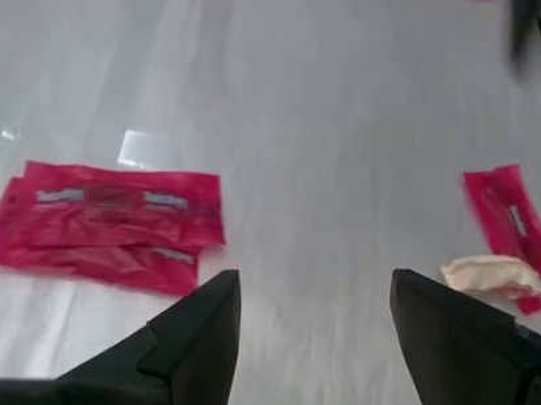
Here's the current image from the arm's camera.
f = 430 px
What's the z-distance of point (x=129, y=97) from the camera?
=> 28.4cm
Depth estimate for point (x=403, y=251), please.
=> 29.3cm
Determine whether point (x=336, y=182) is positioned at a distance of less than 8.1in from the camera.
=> Nope
